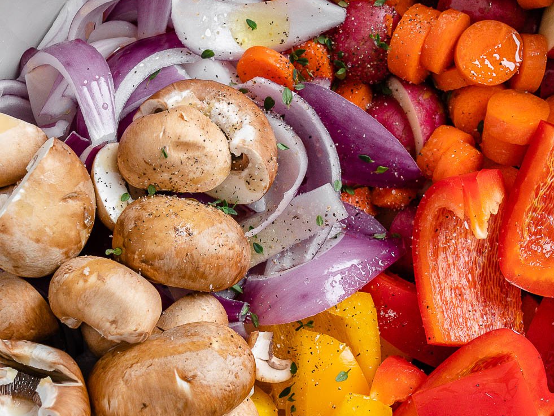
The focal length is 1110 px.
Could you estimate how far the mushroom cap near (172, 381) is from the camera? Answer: 28.1 cm
